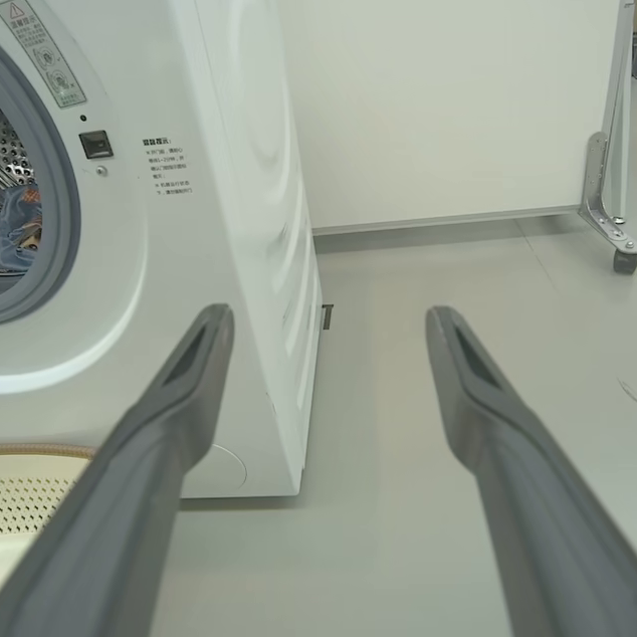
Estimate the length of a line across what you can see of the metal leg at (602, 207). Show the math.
Actual size ≈ 23.5 cm
Edge pixels: (586, 154), (623, 272)
Size in pixels = √((623 − 586)² + (272 − 154)²) = 124 px
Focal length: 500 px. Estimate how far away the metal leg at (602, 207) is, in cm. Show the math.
Depth = focal length × actual size / size in pixels = 500 × 23.5 / 124 = 94.8 cm
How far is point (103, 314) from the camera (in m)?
0.452
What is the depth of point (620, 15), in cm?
77.5
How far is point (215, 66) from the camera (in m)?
0.360
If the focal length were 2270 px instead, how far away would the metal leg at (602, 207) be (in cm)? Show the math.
Depth = focal length × actual size / size in pixels = 2270 × 23.5 / 124 = 430.2 cm
